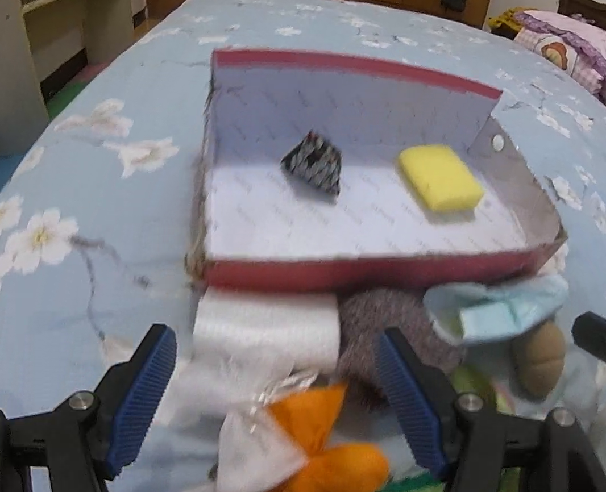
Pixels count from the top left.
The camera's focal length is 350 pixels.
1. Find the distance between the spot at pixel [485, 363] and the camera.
20.5cm
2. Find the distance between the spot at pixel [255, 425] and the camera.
13.7cm
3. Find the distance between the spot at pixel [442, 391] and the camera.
8.0cm
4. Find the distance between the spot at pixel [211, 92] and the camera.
25.2cm
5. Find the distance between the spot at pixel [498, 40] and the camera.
106.1cm
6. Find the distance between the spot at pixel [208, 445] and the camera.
15.5cm
